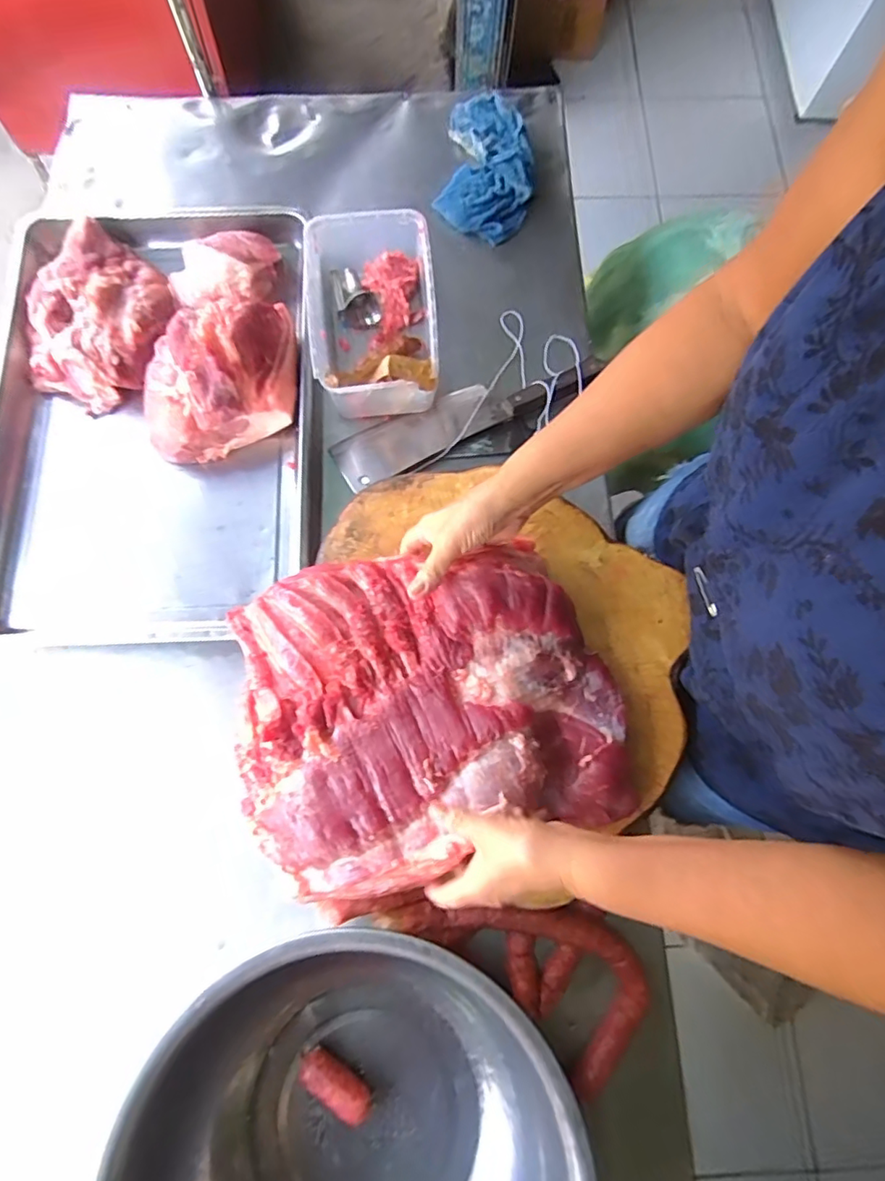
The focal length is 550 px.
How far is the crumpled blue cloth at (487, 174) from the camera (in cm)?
80.8
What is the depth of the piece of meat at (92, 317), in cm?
71.9
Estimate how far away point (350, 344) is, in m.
0.67
